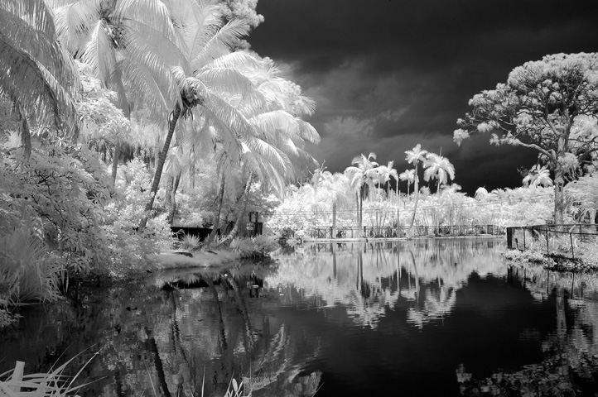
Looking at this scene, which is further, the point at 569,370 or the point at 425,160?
the point at 425,160

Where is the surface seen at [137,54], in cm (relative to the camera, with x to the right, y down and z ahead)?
(-569, -508, 1816)

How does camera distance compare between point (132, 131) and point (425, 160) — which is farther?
point (425, 160)

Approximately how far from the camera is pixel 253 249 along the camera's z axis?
108 ft

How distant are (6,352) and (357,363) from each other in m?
5.50

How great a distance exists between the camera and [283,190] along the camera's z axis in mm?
33031

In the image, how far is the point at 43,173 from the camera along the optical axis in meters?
13.0

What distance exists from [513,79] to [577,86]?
3.12 m

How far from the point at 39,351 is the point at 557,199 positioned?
84.7ft

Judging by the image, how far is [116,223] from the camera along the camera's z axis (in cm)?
1814

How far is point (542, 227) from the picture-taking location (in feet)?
85.2

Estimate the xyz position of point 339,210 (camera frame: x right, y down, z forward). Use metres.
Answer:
(6.08, 1.82, 78.19)

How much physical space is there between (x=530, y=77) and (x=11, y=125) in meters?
24.0

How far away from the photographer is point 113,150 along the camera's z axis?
33625mm

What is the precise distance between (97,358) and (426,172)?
249ft

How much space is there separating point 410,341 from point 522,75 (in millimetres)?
22115

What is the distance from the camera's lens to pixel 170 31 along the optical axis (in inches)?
742

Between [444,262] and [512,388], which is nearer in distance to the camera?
[512,388]

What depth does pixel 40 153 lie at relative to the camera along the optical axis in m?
13.3

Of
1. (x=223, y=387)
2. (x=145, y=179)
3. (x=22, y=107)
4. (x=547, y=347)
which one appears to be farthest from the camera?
(x=145, y=179)

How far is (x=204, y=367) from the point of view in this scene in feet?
23.8

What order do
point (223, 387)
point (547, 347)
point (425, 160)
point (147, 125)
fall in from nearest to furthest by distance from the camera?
point (223, 387) → point (547, 347) → point (147, 125) → point (425, 160)

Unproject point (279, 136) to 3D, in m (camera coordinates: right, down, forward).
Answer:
(-1.29, -4.16, 34.34)
